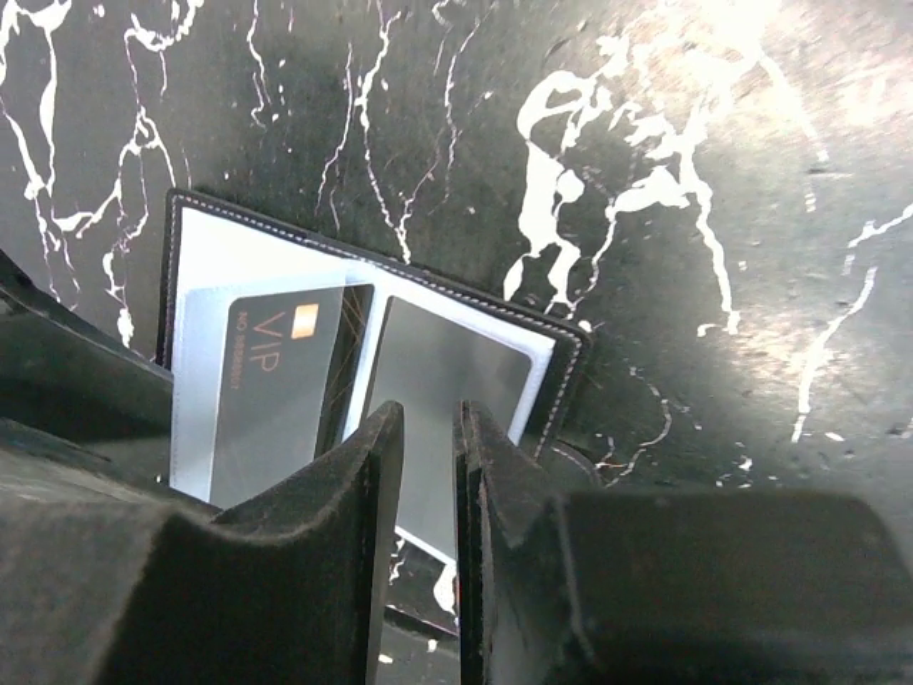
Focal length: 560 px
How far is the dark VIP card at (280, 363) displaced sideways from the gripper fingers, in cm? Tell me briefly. Should be 4.4cm left.
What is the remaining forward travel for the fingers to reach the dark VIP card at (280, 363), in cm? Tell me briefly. Something like 2.1cm.
